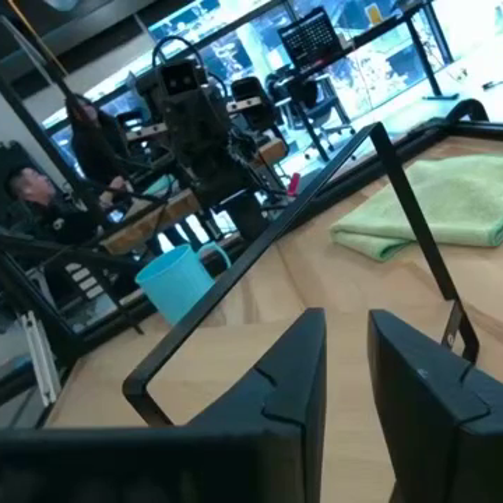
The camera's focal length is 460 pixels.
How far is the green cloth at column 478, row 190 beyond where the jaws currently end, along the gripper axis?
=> roughly 40.6 cm
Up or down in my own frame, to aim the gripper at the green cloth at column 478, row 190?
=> down
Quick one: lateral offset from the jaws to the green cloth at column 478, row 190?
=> right by 17.5 cm
